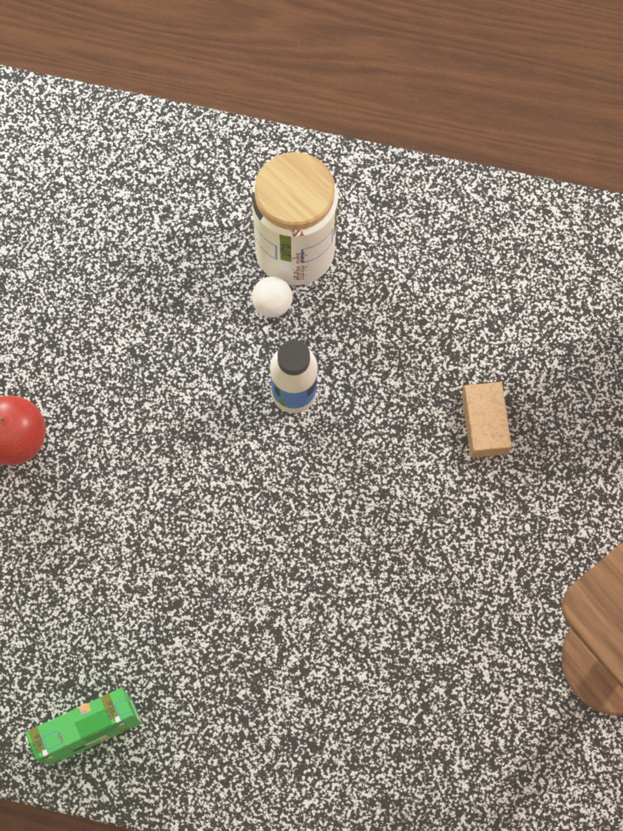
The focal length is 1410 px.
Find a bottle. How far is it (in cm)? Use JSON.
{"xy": [294, 376], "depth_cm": 128.8}
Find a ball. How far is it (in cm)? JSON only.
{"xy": [272, 297], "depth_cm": 136.5}
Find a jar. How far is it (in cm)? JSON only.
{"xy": [294, 217], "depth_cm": 127.7}
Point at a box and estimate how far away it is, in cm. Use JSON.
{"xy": [486, 419], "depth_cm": 134.3}
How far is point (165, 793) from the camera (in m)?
1.262
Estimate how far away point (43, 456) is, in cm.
135.5
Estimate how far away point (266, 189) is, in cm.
128.5
